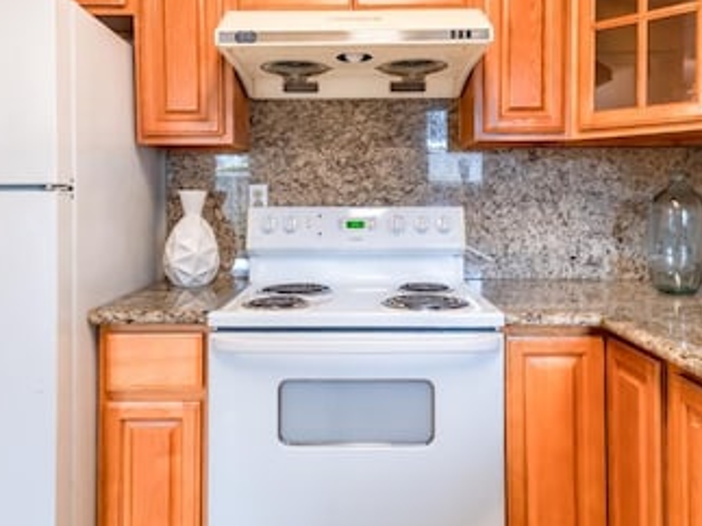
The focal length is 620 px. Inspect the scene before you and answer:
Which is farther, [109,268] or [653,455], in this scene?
[109,268]

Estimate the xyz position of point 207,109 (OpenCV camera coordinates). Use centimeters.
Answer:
(-45, -48, 190)

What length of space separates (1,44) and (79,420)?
0.92 metres

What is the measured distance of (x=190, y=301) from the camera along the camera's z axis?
183 cm

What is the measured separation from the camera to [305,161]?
2205mm

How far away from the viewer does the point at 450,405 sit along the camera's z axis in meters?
1.62

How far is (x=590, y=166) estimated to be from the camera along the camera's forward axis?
221cm

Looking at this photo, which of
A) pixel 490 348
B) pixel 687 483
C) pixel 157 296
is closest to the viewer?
pixel 687 483

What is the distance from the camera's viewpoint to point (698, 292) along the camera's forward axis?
6.43 ft

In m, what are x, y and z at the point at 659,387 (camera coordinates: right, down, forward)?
(0.68, 0.27, 1.39)

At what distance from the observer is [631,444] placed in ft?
4.99

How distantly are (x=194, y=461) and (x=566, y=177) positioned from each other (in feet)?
5.11

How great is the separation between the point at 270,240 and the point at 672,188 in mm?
1362

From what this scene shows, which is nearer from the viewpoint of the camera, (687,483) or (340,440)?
(687,483)

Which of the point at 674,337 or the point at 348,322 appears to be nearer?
the point at 674,337

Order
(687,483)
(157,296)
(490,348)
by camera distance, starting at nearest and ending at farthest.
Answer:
(687,483) < (490,348) < (157,296)

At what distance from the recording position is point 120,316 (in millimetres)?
1644

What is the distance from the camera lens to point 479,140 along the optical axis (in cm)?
194

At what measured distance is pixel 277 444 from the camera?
1.63 metres

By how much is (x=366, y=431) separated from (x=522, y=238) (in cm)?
99

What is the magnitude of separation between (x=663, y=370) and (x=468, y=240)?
95 centimetres

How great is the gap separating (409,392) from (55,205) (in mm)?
980

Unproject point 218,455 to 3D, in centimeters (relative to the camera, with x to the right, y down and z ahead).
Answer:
(-34, 49, 165)
